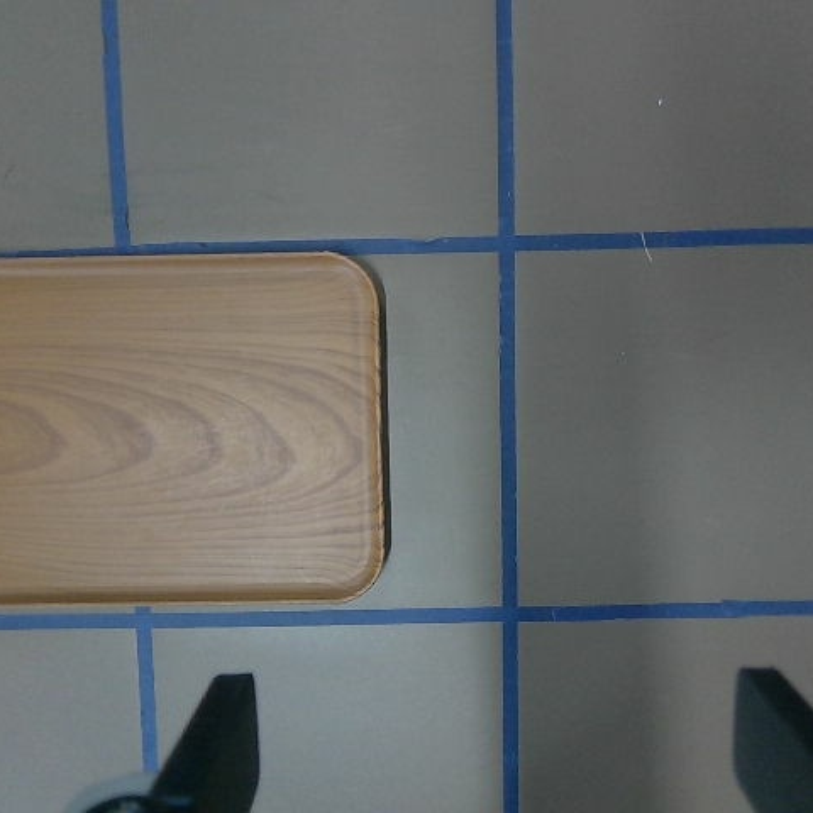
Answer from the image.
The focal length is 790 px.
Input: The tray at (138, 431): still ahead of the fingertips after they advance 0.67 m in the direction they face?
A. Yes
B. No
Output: B. No
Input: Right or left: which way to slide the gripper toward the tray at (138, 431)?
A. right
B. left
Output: B. left
